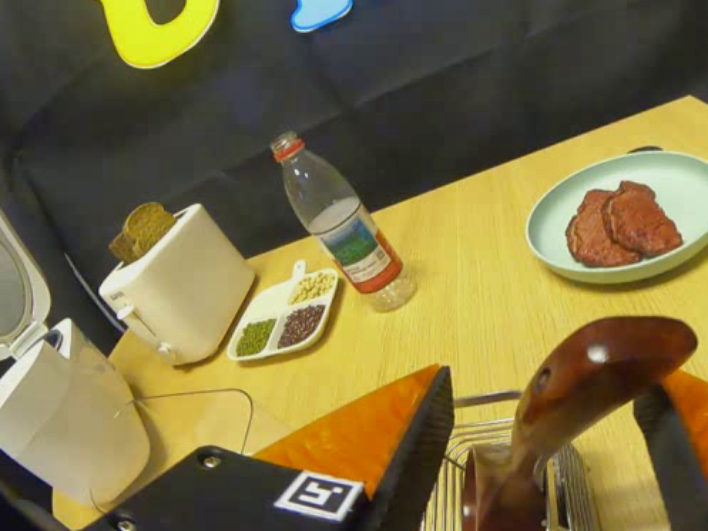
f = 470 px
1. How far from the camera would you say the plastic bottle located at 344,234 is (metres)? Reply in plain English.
From the viewpoint of this photo, the plastic bottle located at 344,234 is 0.45m away.
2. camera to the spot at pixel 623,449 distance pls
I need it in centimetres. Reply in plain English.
Relative to the camera, the spot at pixel 623,449 sits at a depth of 22cm.
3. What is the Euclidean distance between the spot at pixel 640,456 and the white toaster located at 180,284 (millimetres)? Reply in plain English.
The spot at pixel 640,456 and the white toaster located at 180,284 sit about 574mm from each other.
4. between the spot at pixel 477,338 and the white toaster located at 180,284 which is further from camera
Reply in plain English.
Depth comparison of the spot at pixel 477,338 and the white toaster located at 180,284: the farther is the white toaster located at 180,284.
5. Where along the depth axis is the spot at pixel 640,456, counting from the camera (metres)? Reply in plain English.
From where the picture was taken, the spot at pixel 640,456 is about 0.21m away.
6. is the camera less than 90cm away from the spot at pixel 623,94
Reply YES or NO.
YES
